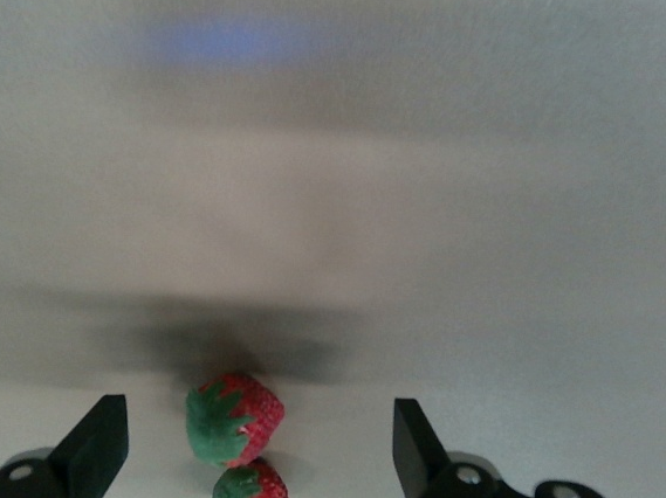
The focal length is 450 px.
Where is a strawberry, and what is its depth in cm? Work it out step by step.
Position in the image: (235, 414)
Endpoints: (202, 459), (252, 378)
Span in pixels = √((252 − 202)² + (459 − 378)²) = 95 px
Actual span ≈ 3.3 cm
Depth = focal length × actual span / span in pixels = 450 × 3.3 / 95 = 15.6 cm
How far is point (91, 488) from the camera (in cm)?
12.3
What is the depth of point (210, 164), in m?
0.133
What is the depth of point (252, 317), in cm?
16.1
